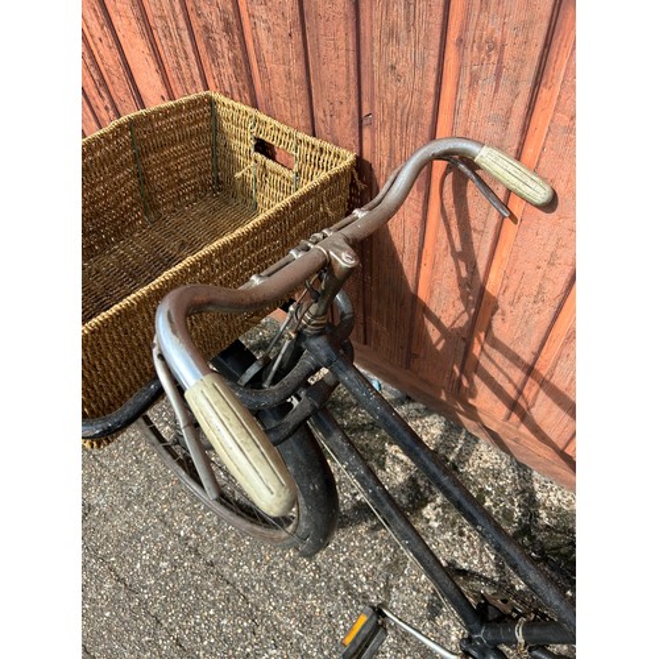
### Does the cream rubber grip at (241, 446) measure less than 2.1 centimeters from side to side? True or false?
False

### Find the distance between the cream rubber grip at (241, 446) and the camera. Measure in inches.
22.9 inches

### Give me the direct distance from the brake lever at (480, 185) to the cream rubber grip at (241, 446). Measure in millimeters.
438 millimeters

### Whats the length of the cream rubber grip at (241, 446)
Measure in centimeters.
12.3 centimeters

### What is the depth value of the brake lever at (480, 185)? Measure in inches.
33.4 inches

